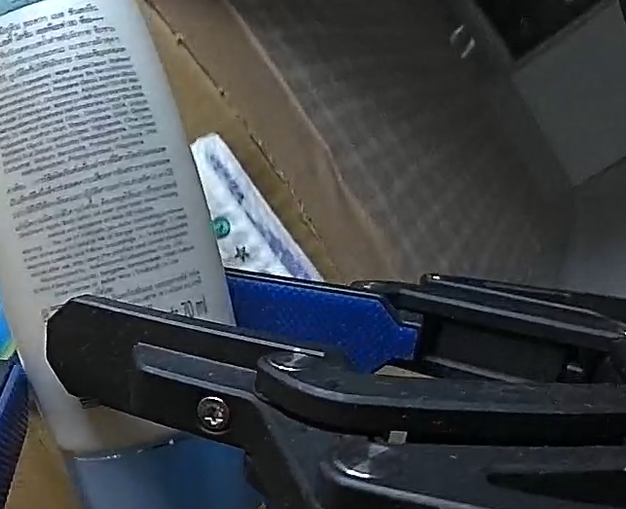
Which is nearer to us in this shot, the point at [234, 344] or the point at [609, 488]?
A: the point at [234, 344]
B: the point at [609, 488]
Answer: B
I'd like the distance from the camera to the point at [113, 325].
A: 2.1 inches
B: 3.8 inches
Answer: B
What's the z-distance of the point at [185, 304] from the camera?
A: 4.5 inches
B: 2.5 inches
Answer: A
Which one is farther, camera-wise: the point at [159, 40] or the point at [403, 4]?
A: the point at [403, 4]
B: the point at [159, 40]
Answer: A
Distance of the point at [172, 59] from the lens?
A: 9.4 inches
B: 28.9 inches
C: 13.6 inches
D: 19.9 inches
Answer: A
